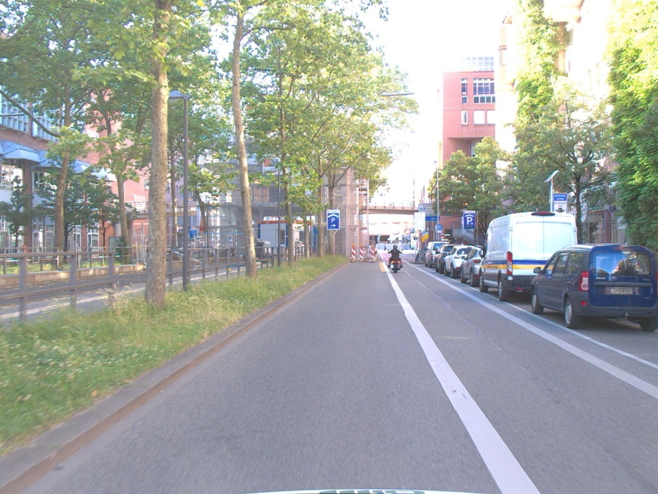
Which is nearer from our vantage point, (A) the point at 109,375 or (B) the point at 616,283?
(A) the point at 109,375

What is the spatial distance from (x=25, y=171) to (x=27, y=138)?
110 inches

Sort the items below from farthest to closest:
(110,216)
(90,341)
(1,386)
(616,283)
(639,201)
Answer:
1. (110,216)
2. (639,201)
3. (616,283)
4. (90,341)
5. (1,386)

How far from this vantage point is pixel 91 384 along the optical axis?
637cm

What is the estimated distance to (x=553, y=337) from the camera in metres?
11.3

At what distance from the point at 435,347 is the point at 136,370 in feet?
15.4

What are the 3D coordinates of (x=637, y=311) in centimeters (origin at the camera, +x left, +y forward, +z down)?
(-575, 1230, 114)

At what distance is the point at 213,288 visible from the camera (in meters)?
14.9

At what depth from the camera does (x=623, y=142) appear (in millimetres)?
27629

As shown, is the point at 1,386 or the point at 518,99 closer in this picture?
the point at 1,386

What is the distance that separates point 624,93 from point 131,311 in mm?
22886

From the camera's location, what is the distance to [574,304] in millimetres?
12948

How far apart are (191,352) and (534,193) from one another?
34.1 m

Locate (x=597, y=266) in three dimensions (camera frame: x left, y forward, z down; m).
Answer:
(-5.43, 13.36, 0.37)

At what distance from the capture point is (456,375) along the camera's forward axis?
7842mm

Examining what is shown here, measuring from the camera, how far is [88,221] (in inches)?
2323

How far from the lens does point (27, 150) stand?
54208 mm

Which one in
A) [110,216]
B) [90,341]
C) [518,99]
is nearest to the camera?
[90,341]

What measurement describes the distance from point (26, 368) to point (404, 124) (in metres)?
56.2

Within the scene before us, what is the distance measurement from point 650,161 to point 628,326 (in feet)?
46.6

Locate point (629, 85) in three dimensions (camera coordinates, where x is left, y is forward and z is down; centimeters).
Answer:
(-1187, 2604, -605)

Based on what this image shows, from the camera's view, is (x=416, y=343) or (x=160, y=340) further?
(x=416, y=343)

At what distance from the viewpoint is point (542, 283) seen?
15.4 metres
